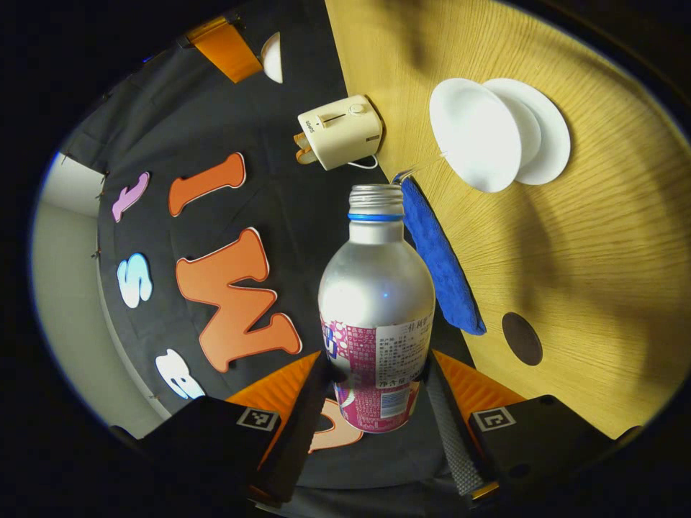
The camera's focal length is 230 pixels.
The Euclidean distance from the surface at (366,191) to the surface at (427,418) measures 26.2 inches.
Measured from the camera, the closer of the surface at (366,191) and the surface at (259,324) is the surface at (366,191).
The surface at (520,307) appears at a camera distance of 8.3 inches.
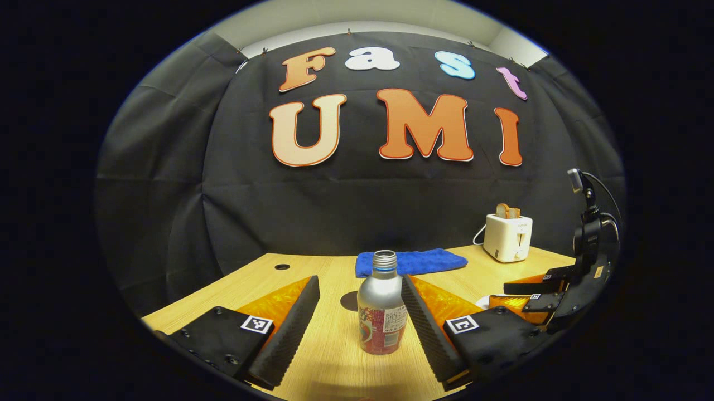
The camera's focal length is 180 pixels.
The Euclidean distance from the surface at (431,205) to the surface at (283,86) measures 31.4 inches.
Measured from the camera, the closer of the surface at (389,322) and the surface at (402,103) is the surface at (389,322).
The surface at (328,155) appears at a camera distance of 21.7 inches.
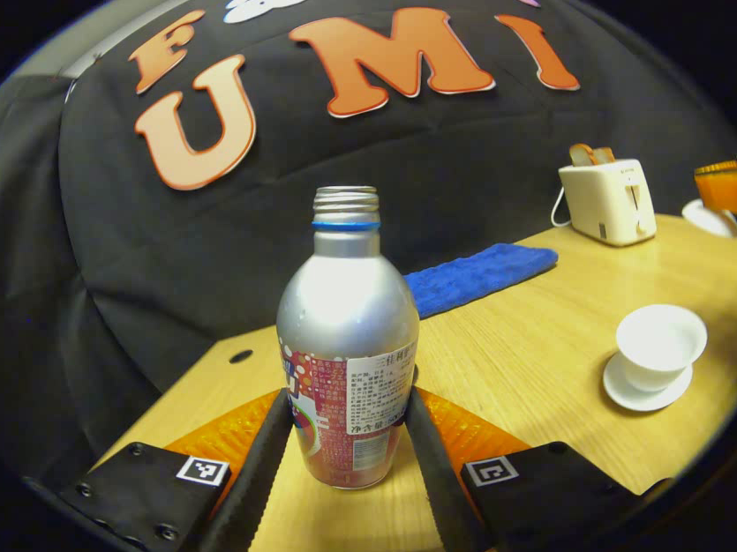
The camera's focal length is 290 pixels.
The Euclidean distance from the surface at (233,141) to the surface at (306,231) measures 9.6 inches.
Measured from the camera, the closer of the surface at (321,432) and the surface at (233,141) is the surface at (321,432).
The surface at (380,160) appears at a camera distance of 18.5 inches.
